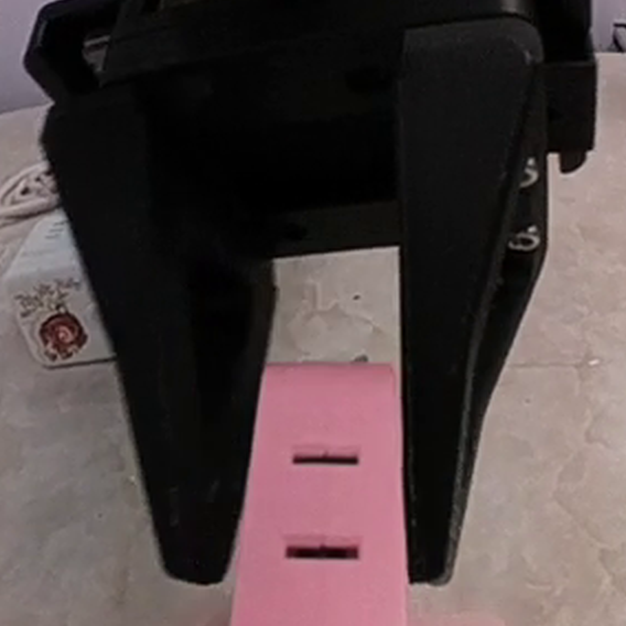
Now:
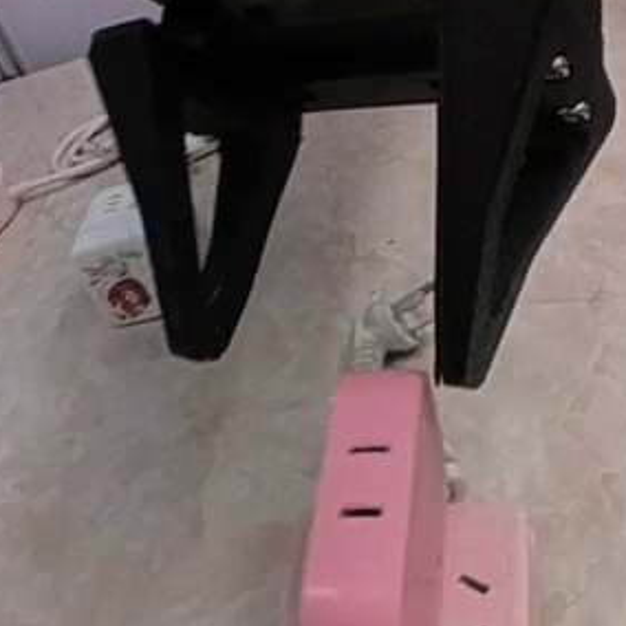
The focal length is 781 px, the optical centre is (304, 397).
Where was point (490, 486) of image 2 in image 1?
[473, 558]
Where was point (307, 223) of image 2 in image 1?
hidden
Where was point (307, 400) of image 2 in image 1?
hidden
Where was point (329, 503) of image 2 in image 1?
moved
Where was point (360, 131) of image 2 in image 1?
hidden
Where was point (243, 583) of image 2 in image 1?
out of view
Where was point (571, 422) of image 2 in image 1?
[562, 492]
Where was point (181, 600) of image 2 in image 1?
out of view
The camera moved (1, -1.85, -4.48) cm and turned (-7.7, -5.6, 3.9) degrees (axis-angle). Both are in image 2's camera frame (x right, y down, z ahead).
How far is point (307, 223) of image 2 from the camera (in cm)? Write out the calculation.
Match in image 1: hidden, so can't triangulate
Depth by eye: about 43.7 cm
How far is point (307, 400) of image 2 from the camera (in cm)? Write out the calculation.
Match in image 1: hidden, so can't triangulate
Depth by eye: about 35.0 cm
